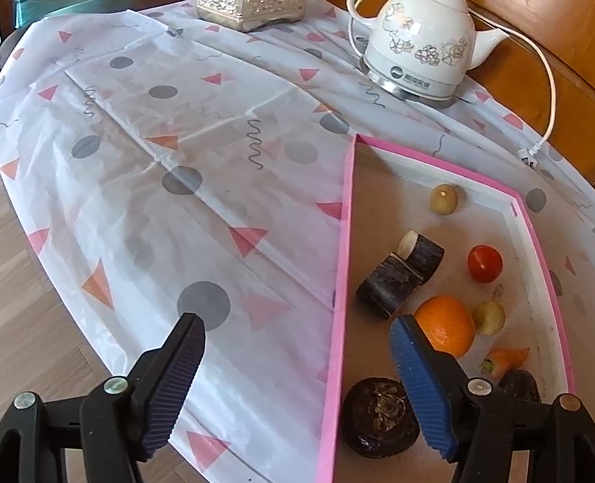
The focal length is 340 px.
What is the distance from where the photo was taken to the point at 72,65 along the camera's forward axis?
313mm

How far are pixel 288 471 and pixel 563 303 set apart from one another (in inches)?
11.94

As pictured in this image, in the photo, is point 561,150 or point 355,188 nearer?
point 355,188

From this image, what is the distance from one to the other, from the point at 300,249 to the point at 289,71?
276 mm

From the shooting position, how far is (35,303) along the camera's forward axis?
0.625 m

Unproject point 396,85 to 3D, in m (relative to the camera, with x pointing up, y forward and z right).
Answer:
(0.215, 0.416, 0.139)

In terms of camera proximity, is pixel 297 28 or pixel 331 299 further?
pixel 297 28

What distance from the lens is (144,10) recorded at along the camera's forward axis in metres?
0.468

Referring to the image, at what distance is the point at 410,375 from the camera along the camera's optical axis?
0.306 feet

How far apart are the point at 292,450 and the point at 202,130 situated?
0.261 metres

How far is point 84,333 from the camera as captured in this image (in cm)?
18.8

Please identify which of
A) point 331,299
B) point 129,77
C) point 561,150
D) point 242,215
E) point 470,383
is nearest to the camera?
point 470,383

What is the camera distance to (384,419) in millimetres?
146

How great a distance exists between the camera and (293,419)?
0.165 metres

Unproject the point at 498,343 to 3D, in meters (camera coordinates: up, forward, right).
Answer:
(-0.078, 0.214, 0.152)

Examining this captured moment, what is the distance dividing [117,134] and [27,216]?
108 mm

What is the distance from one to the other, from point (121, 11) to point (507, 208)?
689 mm

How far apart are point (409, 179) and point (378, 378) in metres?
0.195

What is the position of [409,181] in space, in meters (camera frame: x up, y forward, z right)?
(0.055, 0.296, 0.104)

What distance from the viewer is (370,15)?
519 mm

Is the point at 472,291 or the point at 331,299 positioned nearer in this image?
the point at 331,299

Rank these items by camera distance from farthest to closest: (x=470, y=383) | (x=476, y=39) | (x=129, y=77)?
(x=476, y=39) → (x=129, y=77) → (x=470, y=383)

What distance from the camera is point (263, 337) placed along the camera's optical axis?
0.186 metres
